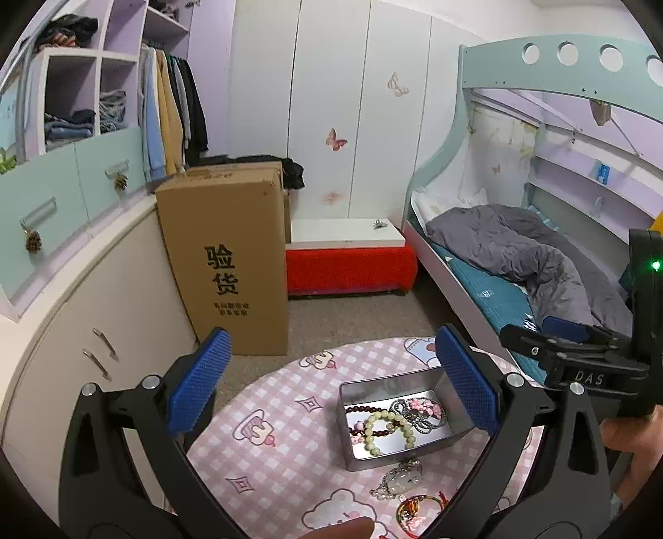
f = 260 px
Tell me if point (277, 423) is nearer to the camera than 0.44 feet.
=> no
What distance separates point (438, 194) from the camera?
=> The depth is 5.2 feet.
Along the viewing direction, how far away is point (456, 202)?
=> Depth: 5.2 feet.
Which is closer to the camera if you compare point (282, 91) and point (515, 124)?
=> Looks like point (282, 91).
